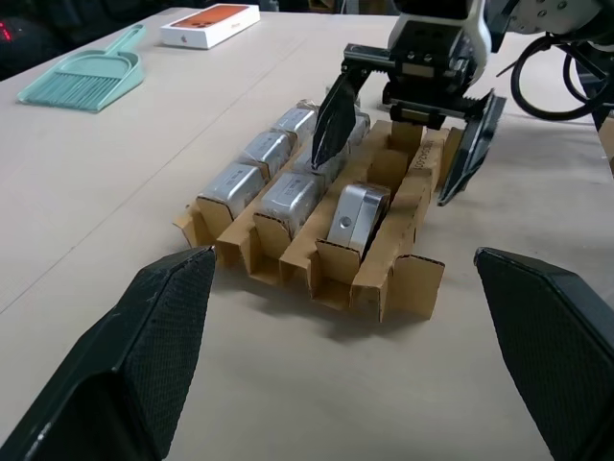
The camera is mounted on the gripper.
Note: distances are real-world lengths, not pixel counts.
### What's the spatial distance between point (x=156, y=163) and point (x=514, y=229)? A rough figure will do.
317 mm.

### Is point (x=470, y=210) farther from the camera than point (x=371, y=225), or is it the other way around?
Point (x=470, y=210).

### Point (x=470, y=210) from point (x=371, y=225), distance? A rough figure will do.
100 mm.

### Compute the norm of the vector from point (x=143, y=427) to point (x=417, y=291). A rough figure will do.
170 mm.

### From the camera's viewpoint, is point (x=417, y=291) closer in than point (x=514, y=229)?
Yes.

